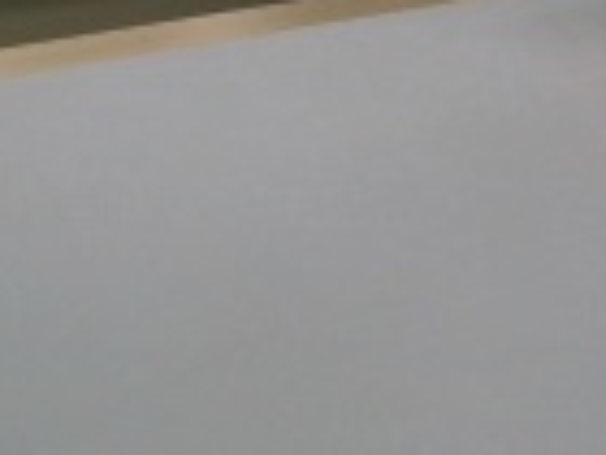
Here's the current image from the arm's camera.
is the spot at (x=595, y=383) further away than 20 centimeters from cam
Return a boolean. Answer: true
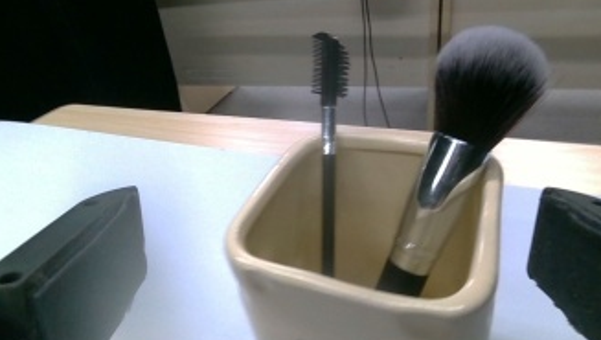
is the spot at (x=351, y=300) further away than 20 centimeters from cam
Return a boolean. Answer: false
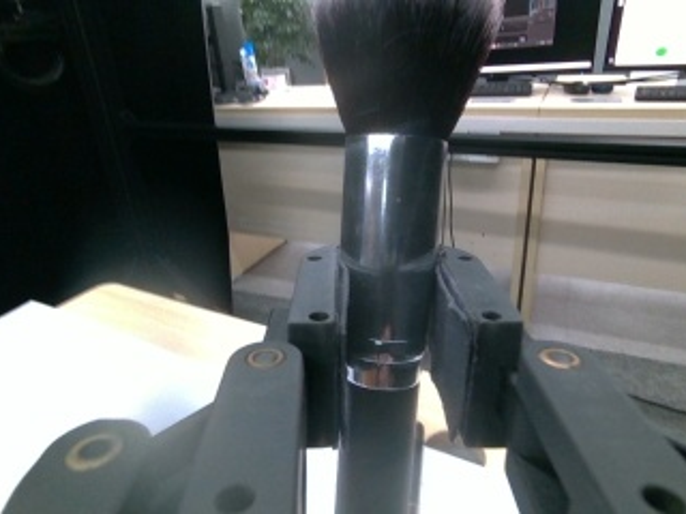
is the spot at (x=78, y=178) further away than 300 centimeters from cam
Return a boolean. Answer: false
